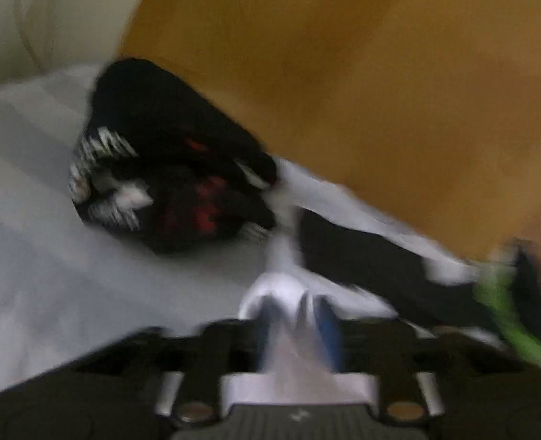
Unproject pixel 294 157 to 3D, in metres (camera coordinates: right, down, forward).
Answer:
(0.036, -0.095, 0.545)

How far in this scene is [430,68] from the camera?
441 millimetres

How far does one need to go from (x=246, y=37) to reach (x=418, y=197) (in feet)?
1.213

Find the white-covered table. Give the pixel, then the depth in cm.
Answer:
[3,200], 22.9 cm

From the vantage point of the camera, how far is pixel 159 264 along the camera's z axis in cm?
27.4

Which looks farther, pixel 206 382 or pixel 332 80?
pixel 332 80

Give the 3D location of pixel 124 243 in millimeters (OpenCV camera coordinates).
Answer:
(-117, 18, 270)

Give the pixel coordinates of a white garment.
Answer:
[285, 352]

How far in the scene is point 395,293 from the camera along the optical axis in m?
0.348

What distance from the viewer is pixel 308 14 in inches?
16.57

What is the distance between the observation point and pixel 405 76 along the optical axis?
0.455 metres

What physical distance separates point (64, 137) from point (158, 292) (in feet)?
0.634

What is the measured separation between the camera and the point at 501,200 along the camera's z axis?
54.5 cm

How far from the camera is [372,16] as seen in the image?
1.350 ft

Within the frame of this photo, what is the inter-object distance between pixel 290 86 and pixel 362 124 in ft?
0.389

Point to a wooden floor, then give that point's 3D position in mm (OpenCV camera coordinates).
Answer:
[362, 50], at (123, -232, 441)

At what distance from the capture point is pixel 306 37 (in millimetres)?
440

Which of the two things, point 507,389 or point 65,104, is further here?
point 65,104

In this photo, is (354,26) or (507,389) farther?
(354,26)

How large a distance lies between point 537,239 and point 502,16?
45.3 centimetres
